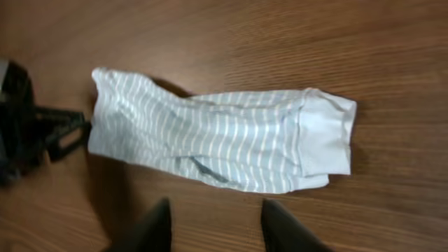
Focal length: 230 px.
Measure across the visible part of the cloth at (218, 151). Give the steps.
Actual size ≈ 9.4 cm
Edge pixels: (215, 185), (224, 93)
Apparent size = √((224 − 215)² + (185 − 93)²) = 92 px
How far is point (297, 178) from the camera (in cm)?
19.2
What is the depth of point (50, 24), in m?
0.404
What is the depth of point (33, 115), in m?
0.237
